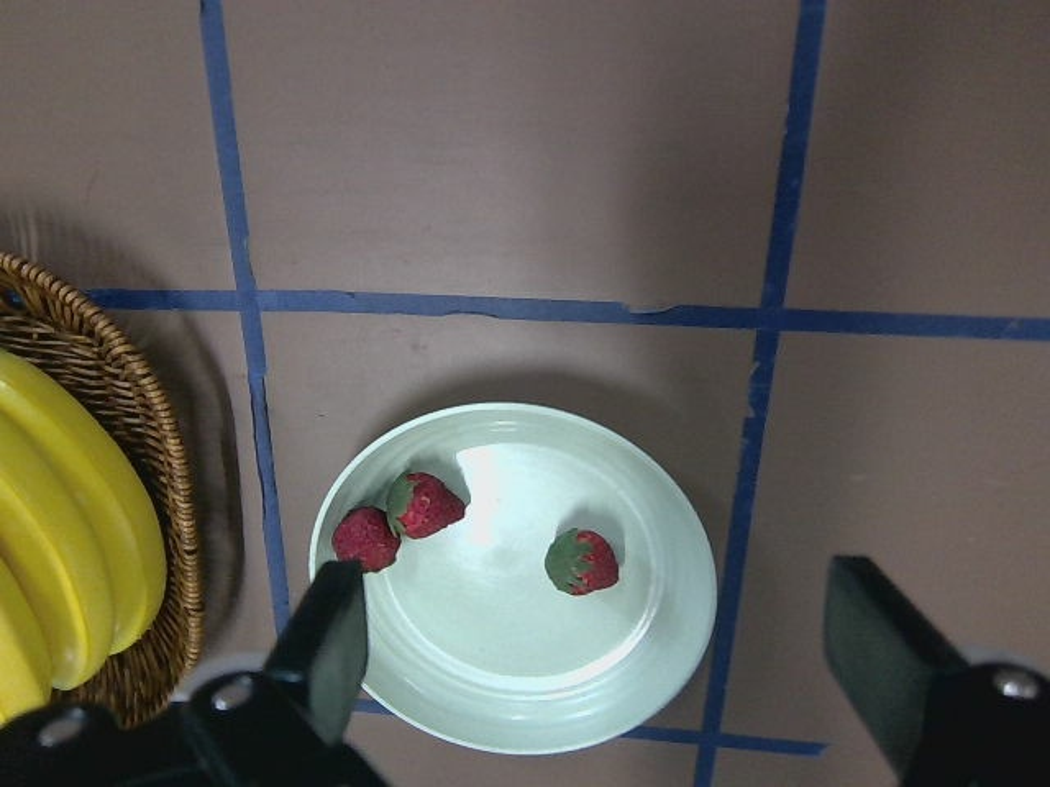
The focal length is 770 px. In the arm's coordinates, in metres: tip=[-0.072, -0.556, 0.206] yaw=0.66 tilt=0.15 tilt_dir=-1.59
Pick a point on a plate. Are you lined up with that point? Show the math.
Plate: at (489, 659)
Where the gripper would land: (613, 338)
Offset right in the image: about -0.063 m
Offset up in the image: about -0.175 m
Image right, in the arm's axes = (cos(yaw), sin(yaw)) = (cos(0.66), sin(0.66)) = (0.790, 0.613)
Image up, in the arm's axes = (-sin(yaw), cos(yaw)) = (-0.613, 0.790)
Move = offset right * image right + offset up * image up = -0.063 * (0.790, 0.613) + (-0.175) * (-0.613, 0.790) = (0.058, -0.177) m
Goal = tip + move = (-0.072, -0.556) + (0.058, -0.177) = (-0.014, -0.733) m
Distance to move = sqrt(0.058^2 + (-0.177)^2) = 0.186 m
Lined up (within 0.02 m)? 0.186 >= 0.02, so no
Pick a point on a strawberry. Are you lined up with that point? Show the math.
Strawberry: at (581, 564)
Where the gripper would land: (613, 338)
Offset right in the image: about -0.012 m
Offset up in the image: about -0.099 m
Image right, in the arm's axes = (cos(yaw), sin(yaw)) = (cos(0.66), sin(0.66)) = (0.790, 0.613)
Image up, in the arm's axes = (-sin(yaw), cos(yaw)) = (-0.613, 0.790)
Move = offset right * image right + offset up * image up = -0.012 * (0.790, 0.613) + (-0.099) * (-0.613, 0.790) = (0.051, -0.086) m
Goal = tip + move = (-0.072, -0.556) + (0.051, -0.086) = (-0.021, -0.642) m
Distance to move = sqrt(0.051^2 + (-0.086)^2) = 0.100 m
Lined up (within 0.02 m)? 0.100 >= 0.02, so no
